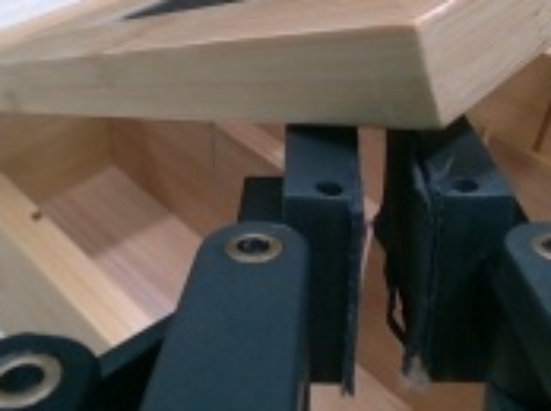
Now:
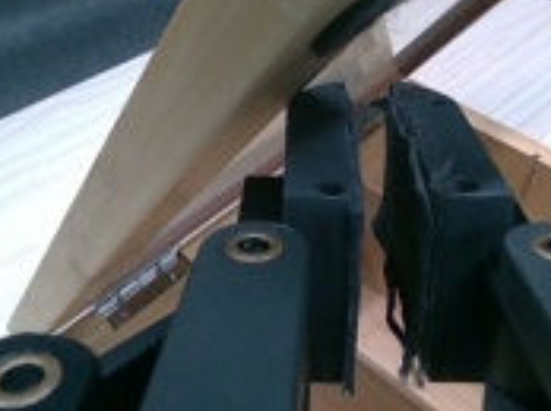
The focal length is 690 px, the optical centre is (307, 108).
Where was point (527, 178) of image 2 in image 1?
hidden
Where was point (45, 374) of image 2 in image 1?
on the gripper
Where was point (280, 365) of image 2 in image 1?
on the gripper
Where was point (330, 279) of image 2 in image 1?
on the gripper
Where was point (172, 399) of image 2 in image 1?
on the gripper
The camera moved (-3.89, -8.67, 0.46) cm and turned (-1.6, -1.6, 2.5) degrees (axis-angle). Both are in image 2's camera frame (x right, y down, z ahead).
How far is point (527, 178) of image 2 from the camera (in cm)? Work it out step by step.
Match in image 1: hidden, so can't triangulate
Depth ≈ 32.6 cm
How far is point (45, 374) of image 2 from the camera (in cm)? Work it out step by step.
Match in image 1: it moves with the camera, so can't triangulate
Depth ≈ 5.7 cm
